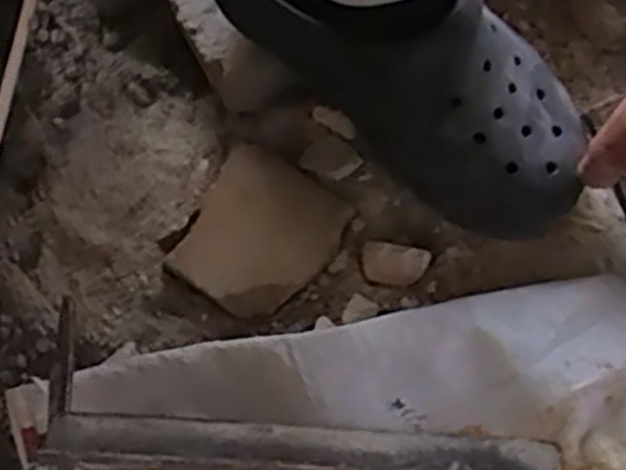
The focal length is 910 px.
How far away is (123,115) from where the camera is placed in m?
0.613

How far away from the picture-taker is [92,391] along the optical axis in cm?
52.6

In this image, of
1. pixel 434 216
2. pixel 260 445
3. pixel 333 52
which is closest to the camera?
pixel 260 445

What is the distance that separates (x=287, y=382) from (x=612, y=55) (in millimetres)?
331

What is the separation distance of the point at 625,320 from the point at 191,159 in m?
0.287

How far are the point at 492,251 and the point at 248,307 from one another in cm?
15.9

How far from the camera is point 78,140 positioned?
611 millimetres

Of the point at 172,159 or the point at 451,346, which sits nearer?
the point at 451,346

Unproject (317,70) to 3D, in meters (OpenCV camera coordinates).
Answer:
(0.003, -0.102, 0.557)

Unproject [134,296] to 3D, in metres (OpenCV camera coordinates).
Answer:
(-0.114, 0.039, 0.578)

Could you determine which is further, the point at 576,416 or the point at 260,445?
the point at 576,416

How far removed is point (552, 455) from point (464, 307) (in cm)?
13.1

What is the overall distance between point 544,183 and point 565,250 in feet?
0.217

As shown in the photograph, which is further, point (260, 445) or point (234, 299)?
point (234, 299)

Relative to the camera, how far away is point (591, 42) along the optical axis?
65.3cm

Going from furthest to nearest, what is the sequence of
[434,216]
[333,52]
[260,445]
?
[434,216] > [333,52] > [260,445]

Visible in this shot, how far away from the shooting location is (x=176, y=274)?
1.900 ft

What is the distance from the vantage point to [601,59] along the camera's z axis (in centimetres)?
65.4

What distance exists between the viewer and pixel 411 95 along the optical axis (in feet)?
1.684

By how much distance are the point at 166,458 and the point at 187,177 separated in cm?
22.2

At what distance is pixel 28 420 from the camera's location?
52.2 cm

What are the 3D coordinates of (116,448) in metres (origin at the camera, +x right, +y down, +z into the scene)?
(-0.092, 0.100, 0.425)

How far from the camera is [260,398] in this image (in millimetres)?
529
